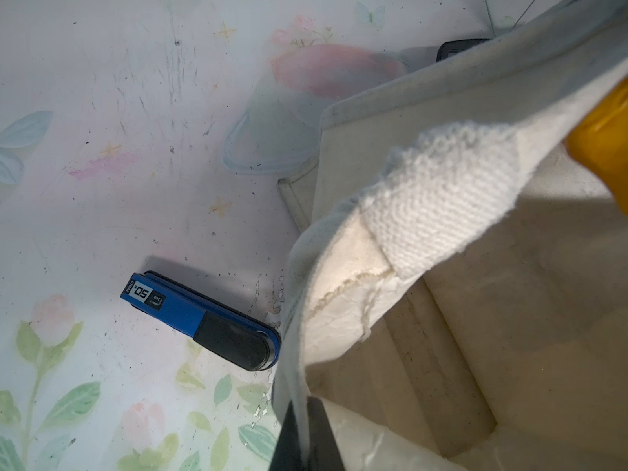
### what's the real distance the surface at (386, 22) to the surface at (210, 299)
~39.4 centimetres

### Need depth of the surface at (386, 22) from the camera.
~37.0 centimetres

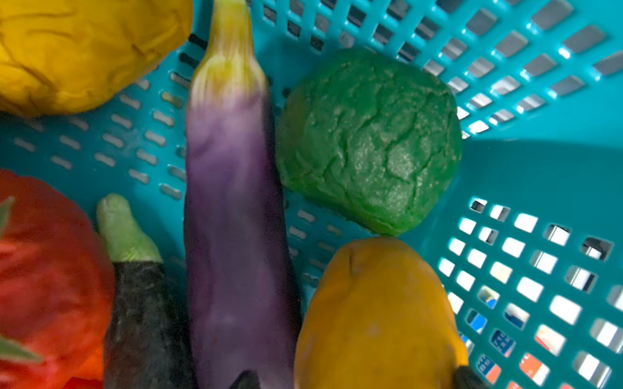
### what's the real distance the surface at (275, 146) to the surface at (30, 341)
~8.4 centimetres

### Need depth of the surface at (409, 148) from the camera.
~9.6 centimetres

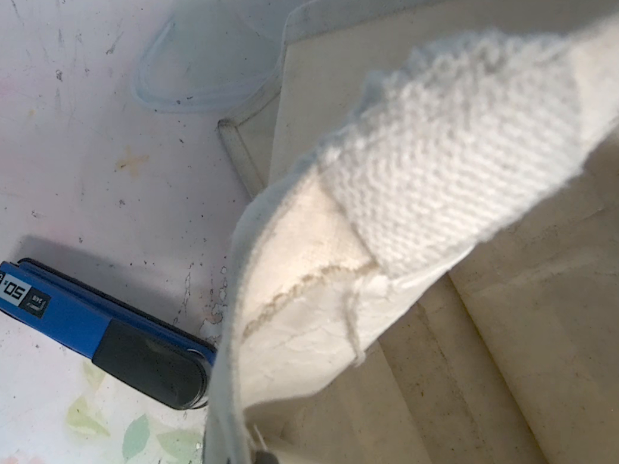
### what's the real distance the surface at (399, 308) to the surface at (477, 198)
~3.8 centimetres

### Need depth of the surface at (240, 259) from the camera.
~7.5 centimetres

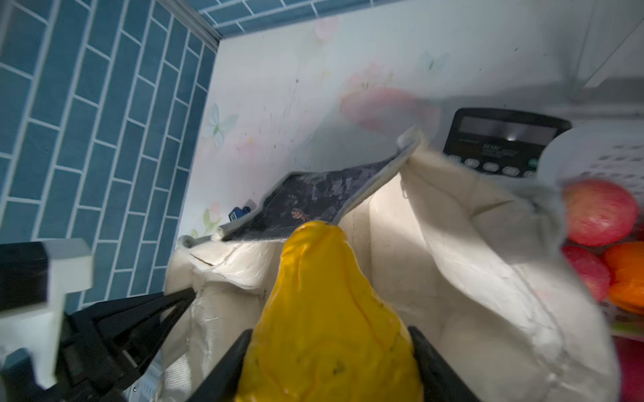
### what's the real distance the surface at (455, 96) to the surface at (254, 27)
~51.3 centimetres

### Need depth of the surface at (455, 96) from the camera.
~34.4 centimetres

